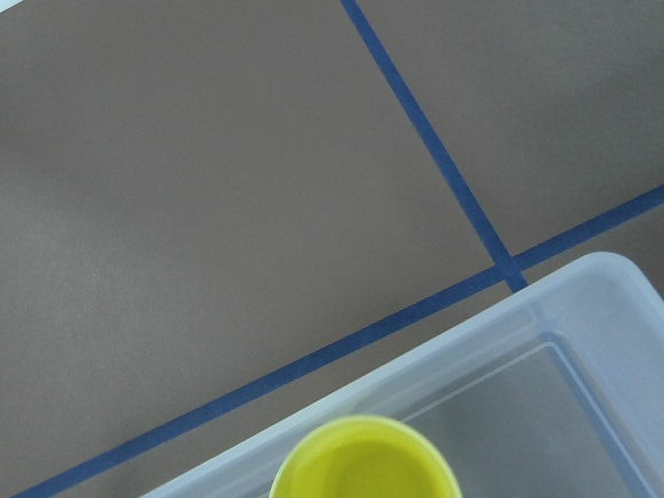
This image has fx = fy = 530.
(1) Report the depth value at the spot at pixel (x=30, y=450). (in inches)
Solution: roughly 13.0 inches
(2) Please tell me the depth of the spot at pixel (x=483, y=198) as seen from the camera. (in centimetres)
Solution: roughly 32.6 centimetres
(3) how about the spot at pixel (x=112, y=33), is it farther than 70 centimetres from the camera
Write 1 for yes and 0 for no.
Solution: 0
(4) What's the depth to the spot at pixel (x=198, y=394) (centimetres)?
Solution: roughly 32.1 centimetres
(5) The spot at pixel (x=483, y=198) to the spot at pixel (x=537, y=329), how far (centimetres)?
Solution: roughly 8.6 centimetres
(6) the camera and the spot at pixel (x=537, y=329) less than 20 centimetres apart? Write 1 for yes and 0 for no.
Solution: 0
